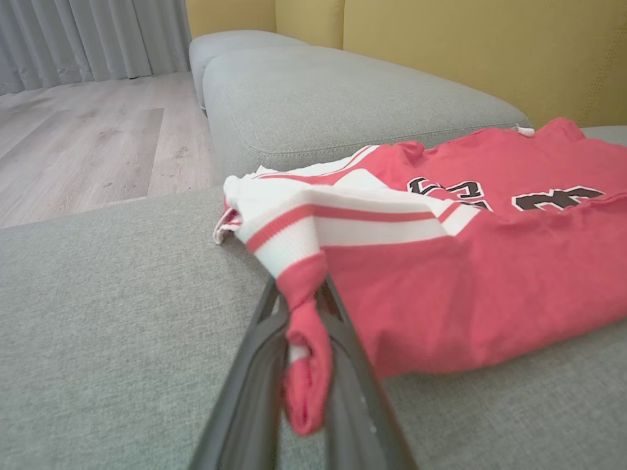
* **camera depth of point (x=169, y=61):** 293 centimetres
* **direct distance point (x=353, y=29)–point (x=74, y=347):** 146 centimetres
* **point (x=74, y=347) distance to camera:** 14 centimetres
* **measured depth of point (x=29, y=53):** 254 centimetres
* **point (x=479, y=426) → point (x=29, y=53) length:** 382 centimetres
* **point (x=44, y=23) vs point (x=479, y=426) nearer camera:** point (x=479, y=426)
